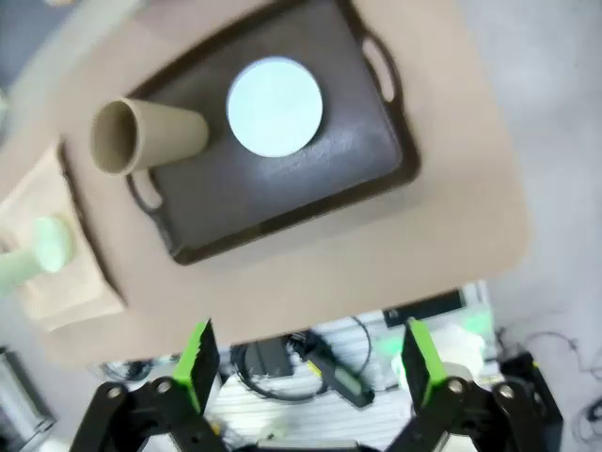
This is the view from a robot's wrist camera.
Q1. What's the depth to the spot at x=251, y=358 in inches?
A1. About 28.4 inches

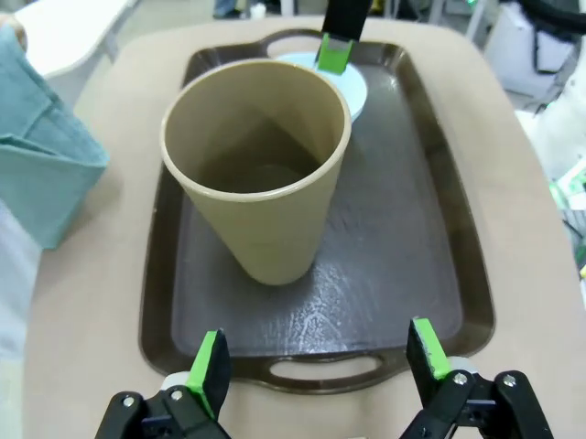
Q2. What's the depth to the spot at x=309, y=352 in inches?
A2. About 9.7 inches

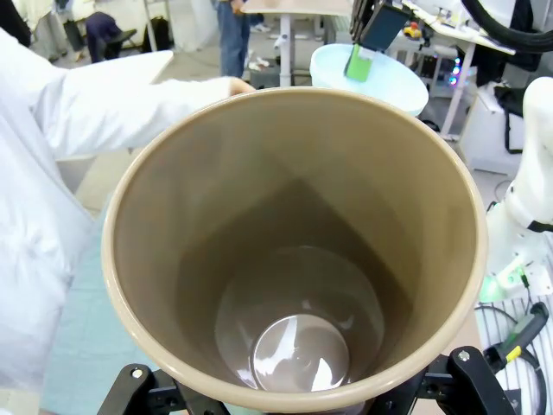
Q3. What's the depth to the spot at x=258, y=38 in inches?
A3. About 129.9 inches

